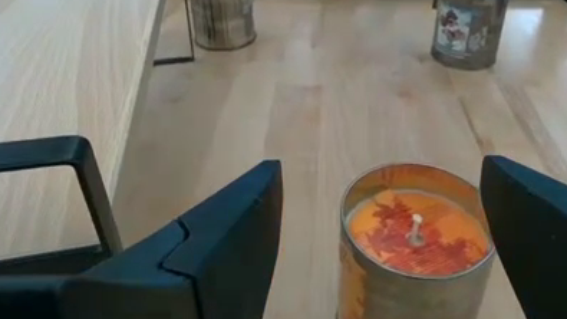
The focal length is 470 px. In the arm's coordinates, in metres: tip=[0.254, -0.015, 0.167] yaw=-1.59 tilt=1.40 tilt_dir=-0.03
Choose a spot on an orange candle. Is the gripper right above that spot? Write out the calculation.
Orange candle: pixel (415, 246)
Going straight down, the gripper lands: below the picture
Gap right in the picture ≈ 0.033 m
Gap up in the picture ≈ 0.076 m
Picture right, in the arm's axes = (cos(yaw), sin(yaw)) = (cos(-1.59), sin(-1.59)) = (-0.019, -1.000)
Picture up, in the arm's axes = (-sin(yaw), cos(yaw)) = (1.000, -0.019)
Move = gap right · picture right + gap up · picture up = 0.033 · (-0.019, -1.000) + 0.076 · (1.000, -0.019) = (0.075, -0.034) m
Target = tip + move = (0.254, -0.015) + (0.075, -0.034) = (0.329, -0.049) m
Length of the move = √(0.075² + (-0.034)²) = 0.082 m
Lined up (within 0.02 m)? 0.082 ≥ 0.02, so no
